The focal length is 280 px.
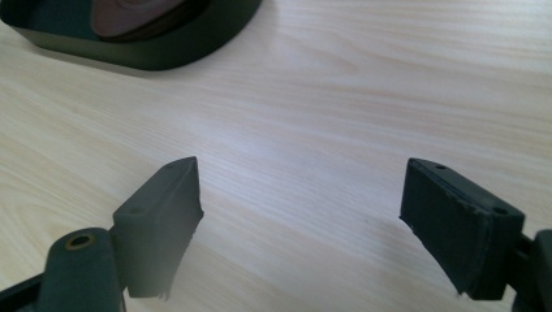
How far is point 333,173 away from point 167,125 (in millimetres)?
119

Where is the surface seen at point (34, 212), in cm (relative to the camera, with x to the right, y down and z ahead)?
(-16.7, 4.0, 19.5)

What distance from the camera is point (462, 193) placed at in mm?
73

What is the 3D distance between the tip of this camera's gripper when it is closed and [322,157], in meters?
0.05

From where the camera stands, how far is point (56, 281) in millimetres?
51

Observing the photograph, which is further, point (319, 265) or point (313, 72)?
point (313, 72)

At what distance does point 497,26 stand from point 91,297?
219 millimetres

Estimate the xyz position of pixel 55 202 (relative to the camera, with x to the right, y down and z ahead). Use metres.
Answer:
(-0.152, 0.032, 0.194)

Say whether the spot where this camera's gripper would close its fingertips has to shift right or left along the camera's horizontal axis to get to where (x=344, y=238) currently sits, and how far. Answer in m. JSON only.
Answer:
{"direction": "right", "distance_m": 0.025}

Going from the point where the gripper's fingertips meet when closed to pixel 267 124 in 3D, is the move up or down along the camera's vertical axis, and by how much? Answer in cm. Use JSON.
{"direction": "up", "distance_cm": 2.6}

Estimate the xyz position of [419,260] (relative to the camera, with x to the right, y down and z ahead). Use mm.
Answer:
(64, 47, 125)

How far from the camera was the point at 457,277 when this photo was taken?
7.4 centimetres

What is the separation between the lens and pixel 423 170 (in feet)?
0.29

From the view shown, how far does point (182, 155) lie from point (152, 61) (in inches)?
3.29

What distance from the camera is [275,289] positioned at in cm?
13.6

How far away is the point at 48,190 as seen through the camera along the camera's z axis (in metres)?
0.20

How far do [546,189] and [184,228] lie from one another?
152 millimetres

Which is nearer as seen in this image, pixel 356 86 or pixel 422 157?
pixel 422 157

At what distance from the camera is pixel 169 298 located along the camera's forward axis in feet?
0.48

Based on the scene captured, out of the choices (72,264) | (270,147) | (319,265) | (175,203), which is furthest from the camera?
(270,147)

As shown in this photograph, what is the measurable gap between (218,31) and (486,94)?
6.75 inches

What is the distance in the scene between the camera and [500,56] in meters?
0.15

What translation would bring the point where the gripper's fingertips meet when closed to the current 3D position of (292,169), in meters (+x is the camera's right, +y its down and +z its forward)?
(0.001, 0.001, 0.046)

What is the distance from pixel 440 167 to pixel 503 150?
2.86 inches

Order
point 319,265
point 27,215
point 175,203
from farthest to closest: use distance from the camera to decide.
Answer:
point 27,215 → point 319,265 → point 175,203

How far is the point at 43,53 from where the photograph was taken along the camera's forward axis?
0.28m

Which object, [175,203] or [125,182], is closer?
[175,203]
